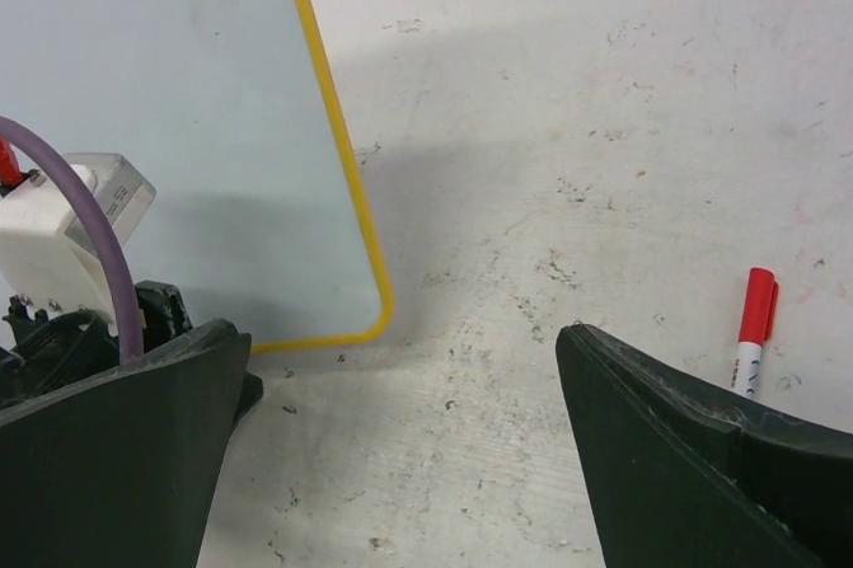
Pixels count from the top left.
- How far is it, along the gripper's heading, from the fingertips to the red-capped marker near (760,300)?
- About 8.1cm.
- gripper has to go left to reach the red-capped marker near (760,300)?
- No.
